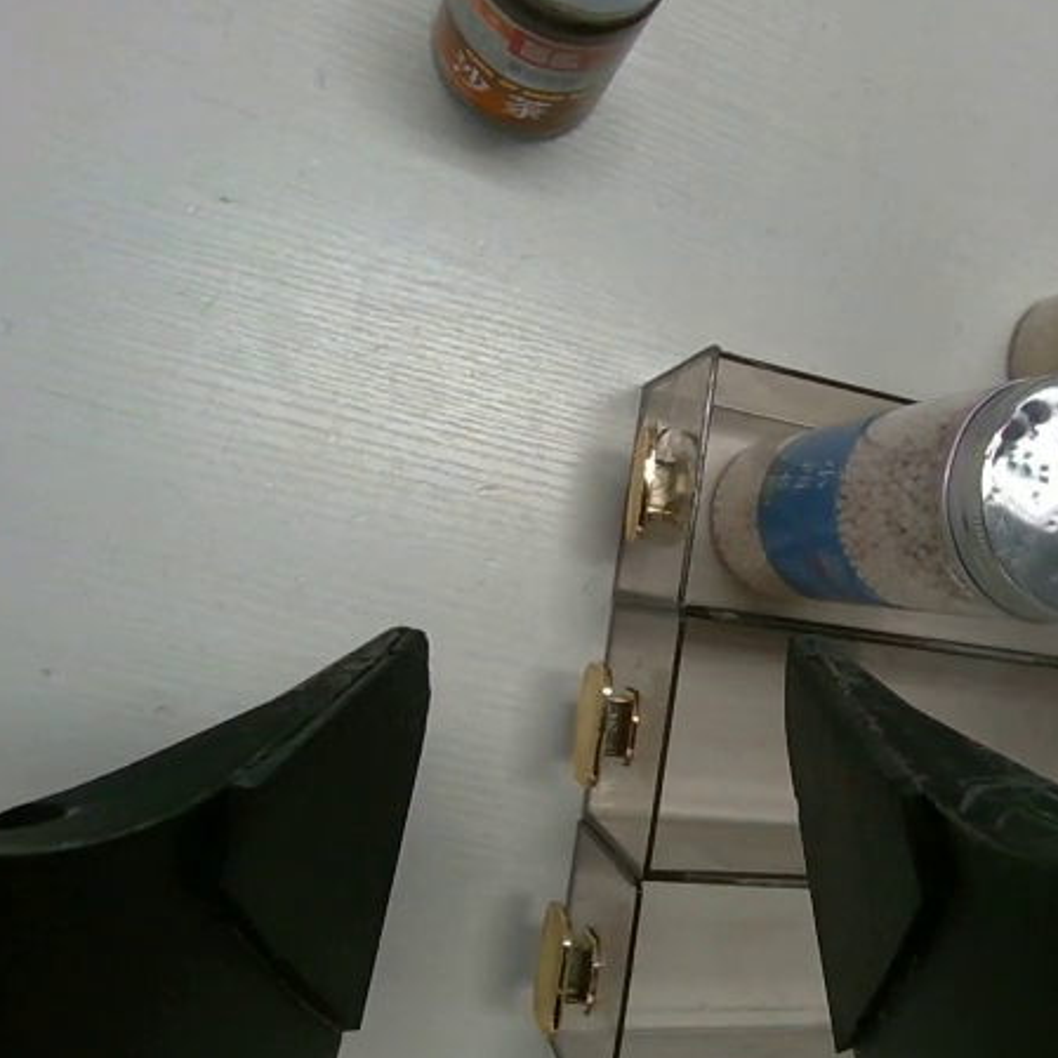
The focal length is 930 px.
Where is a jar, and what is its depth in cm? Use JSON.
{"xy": [1021, 498], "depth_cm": 20.4}
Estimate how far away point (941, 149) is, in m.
0.378
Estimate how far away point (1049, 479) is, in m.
0.206
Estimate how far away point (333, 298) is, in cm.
30.3
